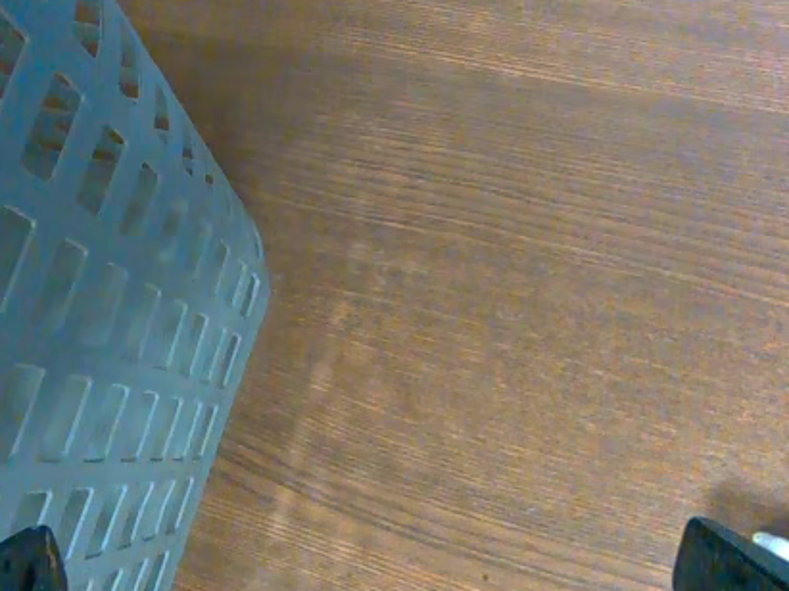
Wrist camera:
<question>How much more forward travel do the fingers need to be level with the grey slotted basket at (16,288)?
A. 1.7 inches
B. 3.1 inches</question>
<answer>B</answer>
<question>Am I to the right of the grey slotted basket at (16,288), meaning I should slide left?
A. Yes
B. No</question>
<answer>A</answer>
